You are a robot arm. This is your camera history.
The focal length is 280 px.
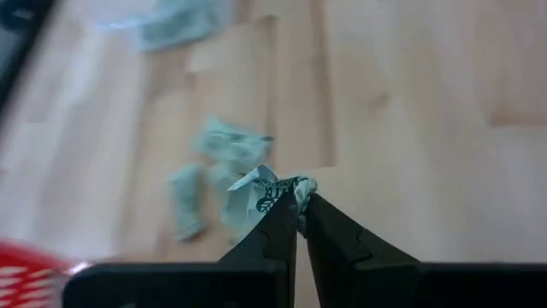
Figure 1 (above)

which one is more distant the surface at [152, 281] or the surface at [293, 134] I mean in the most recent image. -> The surface at [293, 134] is the farther one.
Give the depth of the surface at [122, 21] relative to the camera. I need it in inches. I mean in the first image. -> Estimated at 13.2 inches.
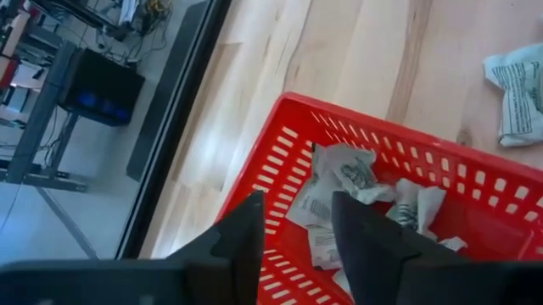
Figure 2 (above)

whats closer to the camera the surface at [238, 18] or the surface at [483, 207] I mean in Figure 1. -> The closer one is the surface at [483, 207].
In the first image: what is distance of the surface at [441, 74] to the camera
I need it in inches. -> The camera is 7.0 inches from the surface at [441, 74].
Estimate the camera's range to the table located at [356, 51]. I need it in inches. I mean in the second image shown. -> About 8.5 inches.
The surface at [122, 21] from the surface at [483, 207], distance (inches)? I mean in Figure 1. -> Approximately 15.8 inches.
